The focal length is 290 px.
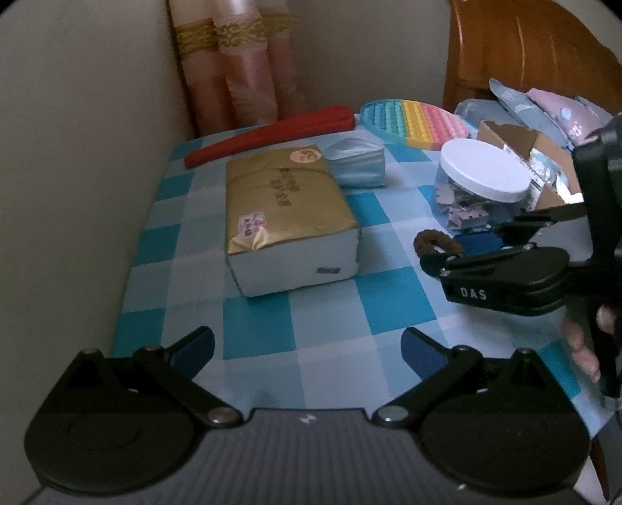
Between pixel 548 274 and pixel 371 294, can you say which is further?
pixel 371 294

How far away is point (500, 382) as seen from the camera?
0.065 meters

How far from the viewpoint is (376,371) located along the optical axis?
19.1cm

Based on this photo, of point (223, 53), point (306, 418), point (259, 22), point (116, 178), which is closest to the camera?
point (306, 418)

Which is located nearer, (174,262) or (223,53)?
(174,262)

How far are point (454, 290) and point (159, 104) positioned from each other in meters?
0.491

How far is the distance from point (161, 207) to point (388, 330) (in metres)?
0.309

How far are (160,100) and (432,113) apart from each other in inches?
19.46

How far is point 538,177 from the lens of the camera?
8.84 inches

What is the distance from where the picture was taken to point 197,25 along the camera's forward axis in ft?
1.308

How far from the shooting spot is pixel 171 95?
436 millimetres

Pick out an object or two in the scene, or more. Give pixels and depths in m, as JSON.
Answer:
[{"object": "worktop", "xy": [272, 334], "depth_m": 0.217}]

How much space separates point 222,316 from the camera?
0.229 metres

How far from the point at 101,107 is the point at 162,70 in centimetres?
24.7

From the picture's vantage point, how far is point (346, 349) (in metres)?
0.204

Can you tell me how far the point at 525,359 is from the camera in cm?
7.2

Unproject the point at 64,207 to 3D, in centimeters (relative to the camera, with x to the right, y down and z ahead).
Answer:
(-19.8, -4.4, 17.0)

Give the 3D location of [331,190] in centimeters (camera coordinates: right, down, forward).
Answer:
(1.8, -5.7, 22.8)
